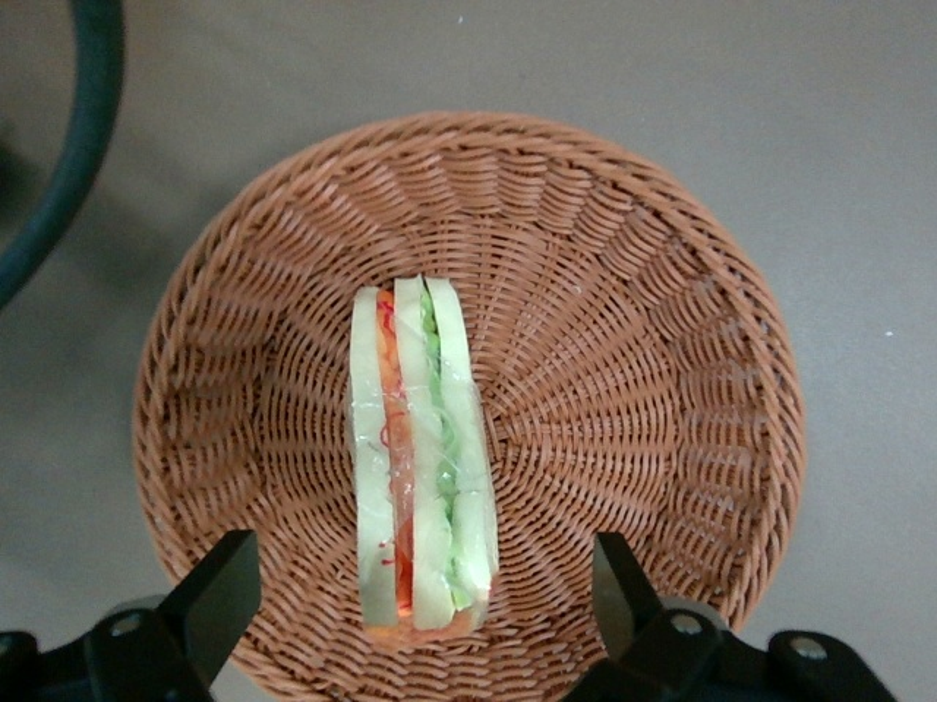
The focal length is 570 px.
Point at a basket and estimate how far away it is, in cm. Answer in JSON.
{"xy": [644, 337], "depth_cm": 28.0}
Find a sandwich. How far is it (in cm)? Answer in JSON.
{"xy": [419, 468], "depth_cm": 20.8}
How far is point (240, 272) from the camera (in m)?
0.250
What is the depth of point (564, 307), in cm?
27.8
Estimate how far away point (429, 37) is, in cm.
27.6
